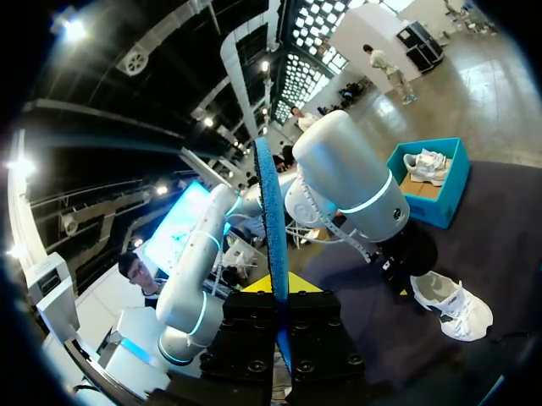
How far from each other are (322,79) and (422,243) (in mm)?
8087

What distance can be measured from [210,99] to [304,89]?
4004 mm

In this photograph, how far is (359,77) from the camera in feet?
16.719

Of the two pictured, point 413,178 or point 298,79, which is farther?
point 298,79

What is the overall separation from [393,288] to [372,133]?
4051 mm

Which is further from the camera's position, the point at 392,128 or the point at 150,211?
the point at 150,211

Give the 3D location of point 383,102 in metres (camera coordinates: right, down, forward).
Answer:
(3.000, -3.154, 4.034)

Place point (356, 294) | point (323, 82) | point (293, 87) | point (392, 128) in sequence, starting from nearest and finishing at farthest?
point (356, 294) < point (392, 128) < point (323, 82) < point (293, 87)

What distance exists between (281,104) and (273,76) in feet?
4.746

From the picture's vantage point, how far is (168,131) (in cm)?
510.4

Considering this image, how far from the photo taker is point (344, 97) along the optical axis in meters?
6.179

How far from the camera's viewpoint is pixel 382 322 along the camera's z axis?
1.308 ft

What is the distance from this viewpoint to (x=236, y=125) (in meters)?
7.474

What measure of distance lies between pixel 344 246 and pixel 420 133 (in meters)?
2.478

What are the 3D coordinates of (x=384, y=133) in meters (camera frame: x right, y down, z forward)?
(2.077, -1.539, 3.010)

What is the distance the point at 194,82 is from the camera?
411.5 cm

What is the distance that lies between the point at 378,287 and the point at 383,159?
2635 millimetres

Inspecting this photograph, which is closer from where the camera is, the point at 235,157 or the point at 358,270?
the point at 358,270

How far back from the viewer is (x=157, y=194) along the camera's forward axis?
236.84 inches

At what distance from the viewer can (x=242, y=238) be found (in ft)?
16.289

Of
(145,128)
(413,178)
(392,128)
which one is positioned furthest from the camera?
(145,128)

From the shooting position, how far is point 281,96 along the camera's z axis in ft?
23.234

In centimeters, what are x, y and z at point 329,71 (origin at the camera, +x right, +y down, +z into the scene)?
(194.0, -565.8, 560.0)
